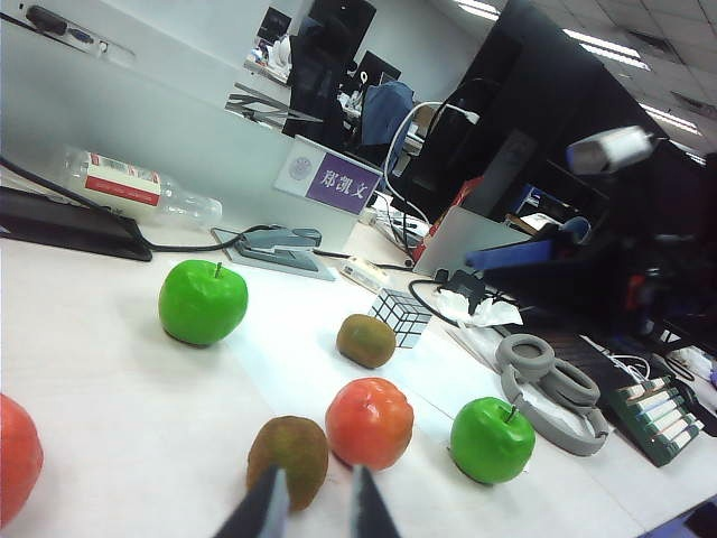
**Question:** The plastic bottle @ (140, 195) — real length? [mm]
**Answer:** It's about 198 millimeters long.

